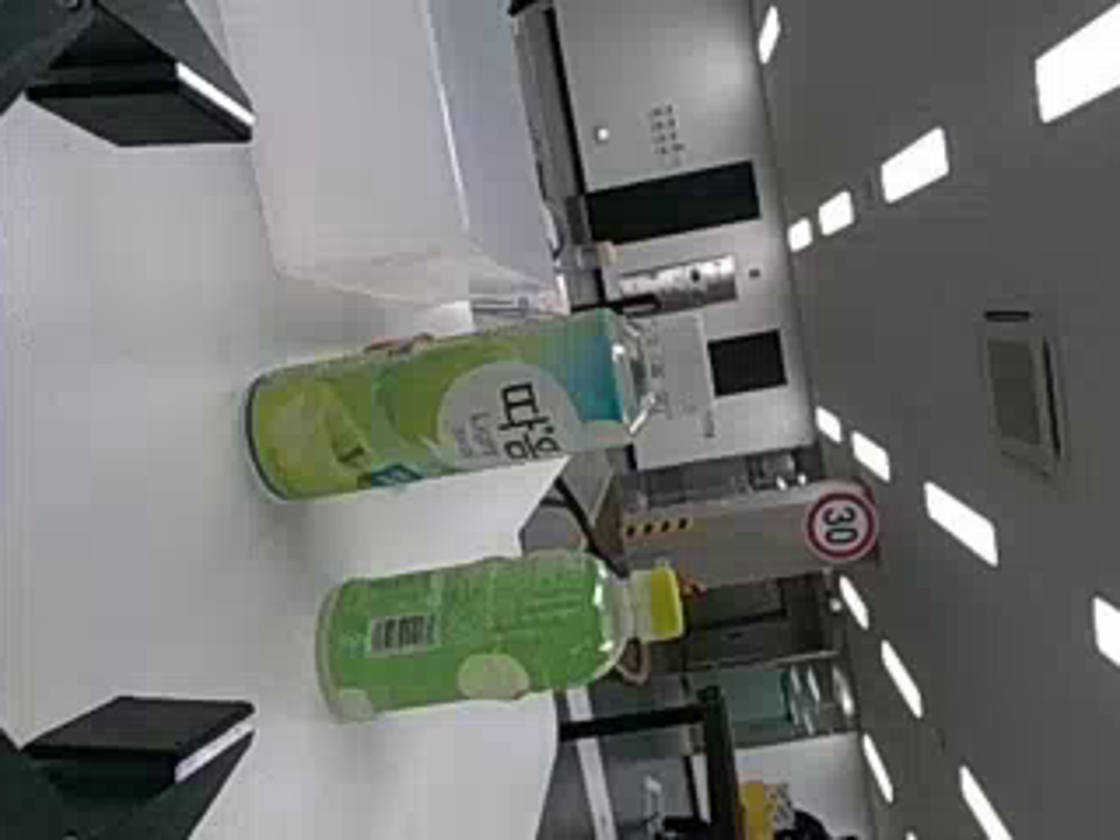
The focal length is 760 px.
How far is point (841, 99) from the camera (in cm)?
672.4
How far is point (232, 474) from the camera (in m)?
0.340
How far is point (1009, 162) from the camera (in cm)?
377.4
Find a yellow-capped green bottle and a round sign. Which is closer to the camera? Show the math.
Yellow-capped green bottle: at (470, 635), depth: about 34.8 cm
Round sign: at (838, 526), depth: about 480.1 cm
Depths: 34.8 < 480.1
Closer to the camera: yellow-capped green bottle
